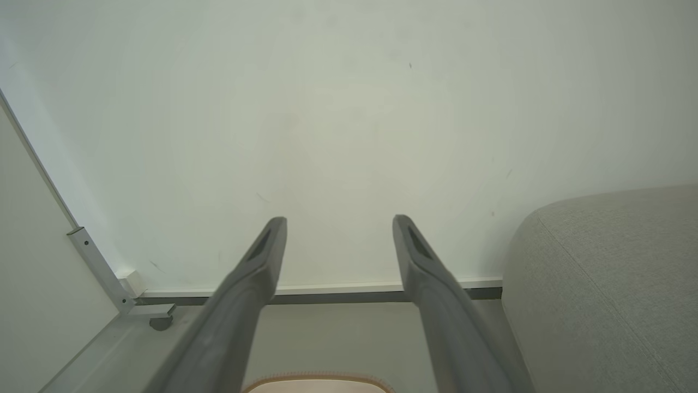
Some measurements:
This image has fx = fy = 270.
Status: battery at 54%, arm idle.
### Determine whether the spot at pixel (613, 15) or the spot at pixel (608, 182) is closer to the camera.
spot at pixel (613, 15)

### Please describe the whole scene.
A gripper's two fingers point towards a pale wall with a few small marks on it and a strip along its base. On the left is a white panel with a metal bracket and a caster, and on the right is a rounded, fabric-covered piece of furniture. The edge of a pale, peach-coloured object shows at the bottom.

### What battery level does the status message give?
54%

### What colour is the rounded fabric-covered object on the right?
It is light grey.

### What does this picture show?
It shows two grey gripper fingers in front of a plain wall, with a fabric-covered piece of furniture to one side.

